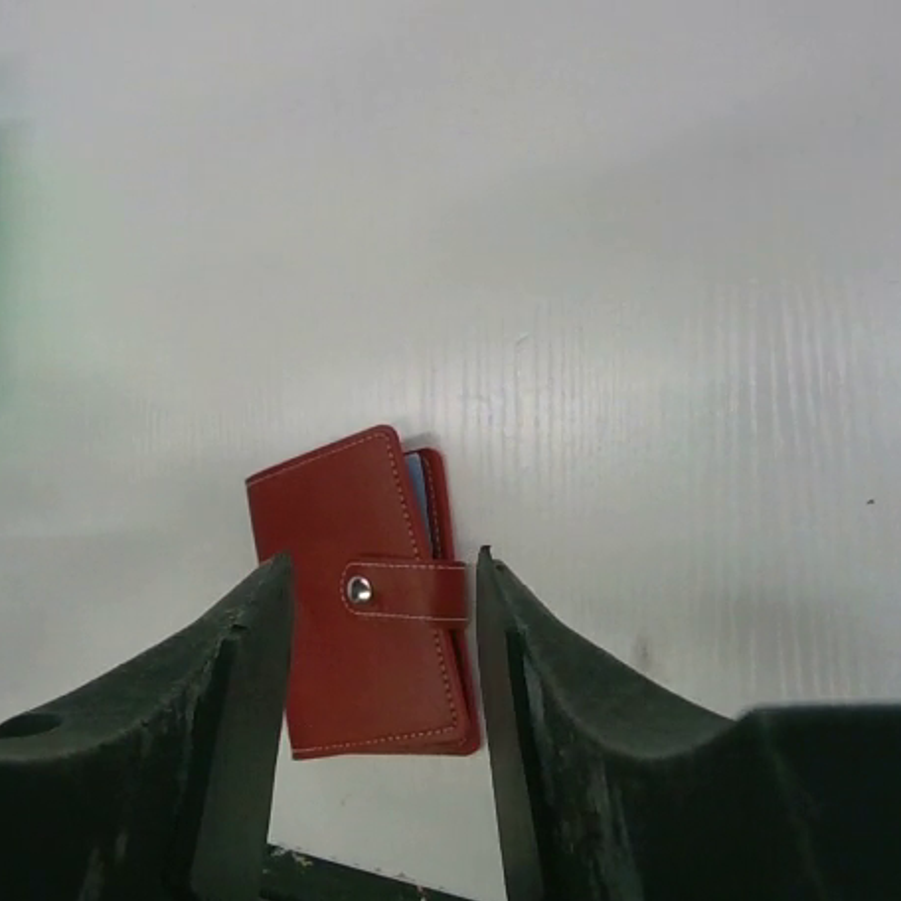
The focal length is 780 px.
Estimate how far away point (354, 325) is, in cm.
28.4
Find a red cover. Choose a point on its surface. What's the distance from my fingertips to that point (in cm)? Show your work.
Where the fingertips would meet: pixel (382, 581), depth ≈ 14.9 cm
Red cover: pixel (380, 666), depth ≈ 25.4 cm
Ahead = object depth − fingertip depth = 25.4 − 14.9 = 10.5 cm
Right of the fingertips ≈ -0.5 cm
Down from the fingertips ≈ 4.2 cm
Straight-line distance = √(ahead² + right² + down²) = √(10.5² + (-0.5)² + 4.2²) = 11.3 cm
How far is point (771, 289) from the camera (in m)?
0.214
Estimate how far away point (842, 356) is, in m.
0.205
